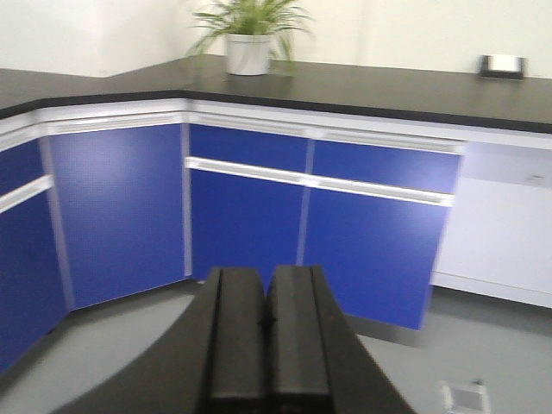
- Of the spot at <380, 237> and the spot at <144, 297>, which lies nearer to the camera?
a. the spot at <380, 237>
b. the spot at <144, 297>
- a
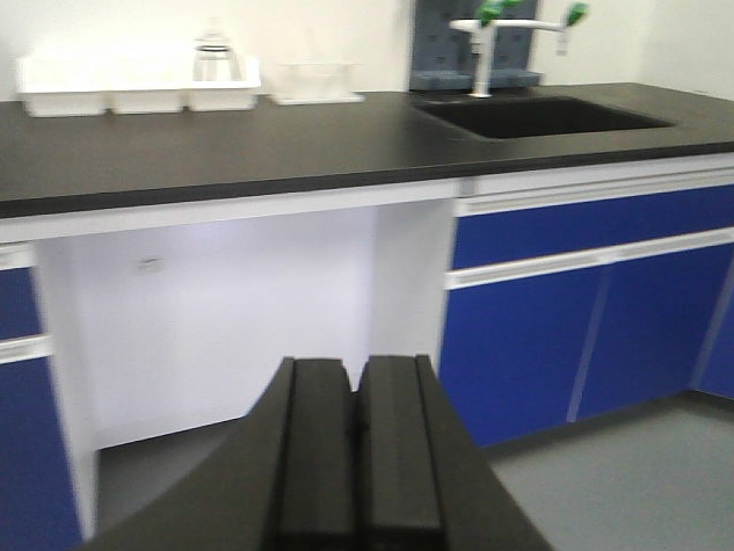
- Of the spot at <530, 323> and the sink seen at <542, 117>, which lies nearer to the camera?
a. the spot at <530, 323>
b. the sink seen at <542, 117>
- a
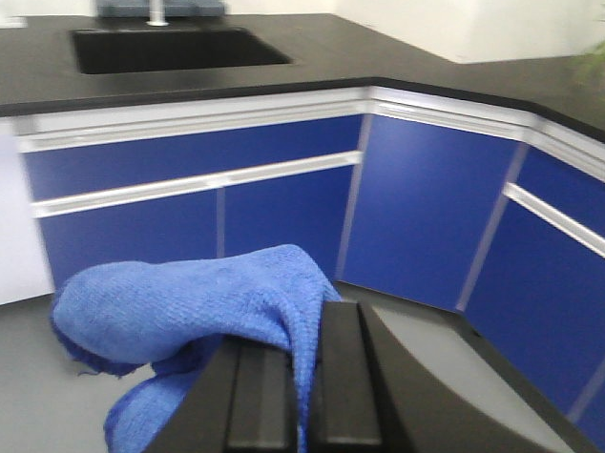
- Of the spot at <562, 405> and the blue cloth seen at <188, 307>, which lies nearer to the camera?
a. the spot at <562, 405>
b. the blue cloth seen at <188, 307>
- b
